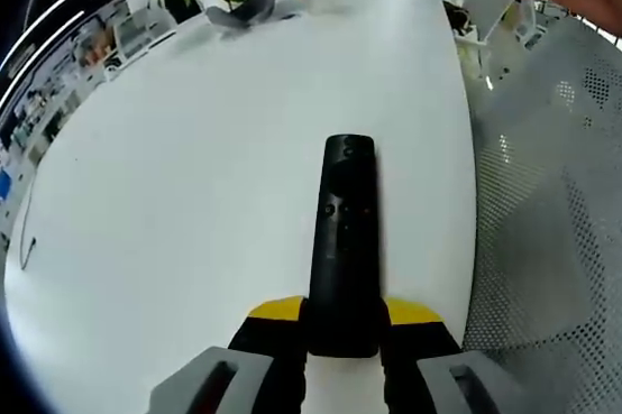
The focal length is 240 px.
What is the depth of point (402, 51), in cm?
31.2
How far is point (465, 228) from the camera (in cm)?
15.0
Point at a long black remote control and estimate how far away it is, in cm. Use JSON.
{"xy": [342, 306], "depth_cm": 10.2}
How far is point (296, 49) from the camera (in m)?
0.320
